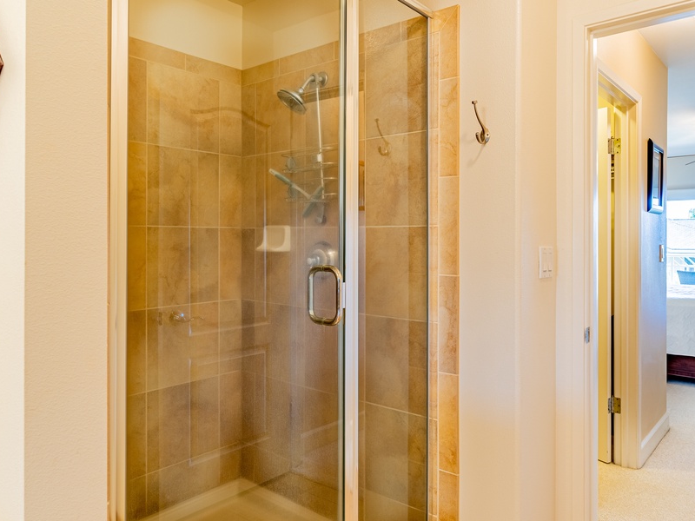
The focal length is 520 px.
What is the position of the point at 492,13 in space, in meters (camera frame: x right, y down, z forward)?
(0.51, -0.87, 1.78)

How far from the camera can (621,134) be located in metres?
2.99

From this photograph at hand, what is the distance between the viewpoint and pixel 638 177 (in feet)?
9.76

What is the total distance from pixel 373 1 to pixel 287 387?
1342mm

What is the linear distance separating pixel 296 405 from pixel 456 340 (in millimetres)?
630

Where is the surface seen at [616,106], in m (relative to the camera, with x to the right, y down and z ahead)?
(1.60, -0.92, 2.96)

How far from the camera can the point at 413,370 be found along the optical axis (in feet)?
6.39

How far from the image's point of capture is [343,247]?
5.57 feet

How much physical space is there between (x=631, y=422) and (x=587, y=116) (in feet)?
6.44

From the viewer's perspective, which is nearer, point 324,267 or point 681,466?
point 324,267

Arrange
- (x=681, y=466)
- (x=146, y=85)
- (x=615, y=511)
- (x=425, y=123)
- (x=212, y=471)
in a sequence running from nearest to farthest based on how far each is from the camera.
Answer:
(x=146, y=85), (x=212, y=471), (x=425, y=123), (x=615, y=511), (x=681, y=466)

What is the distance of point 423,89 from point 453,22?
26cm

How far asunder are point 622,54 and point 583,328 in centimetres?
179

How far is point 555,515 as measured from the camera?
1.97 meters

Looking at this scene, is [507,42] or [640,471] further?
[640,471]

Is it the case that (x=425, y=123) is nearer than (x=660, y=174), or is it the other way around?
(x=425, y=123)

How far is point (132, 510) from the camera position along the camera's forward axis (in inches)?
53.3

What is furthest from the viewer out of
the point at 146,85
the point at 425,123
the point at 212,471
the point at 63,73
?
the point at 425,123

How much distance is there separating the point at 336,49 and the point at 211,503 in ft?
4.83

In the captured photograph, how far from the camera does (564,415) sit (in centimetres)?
196

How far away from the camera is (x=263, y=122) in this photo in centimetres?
165

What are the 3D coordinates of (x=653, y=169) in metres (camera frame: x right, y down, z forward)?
(1.94, -0.58, 3.14)

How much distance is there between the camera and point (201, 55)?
157 centimetres
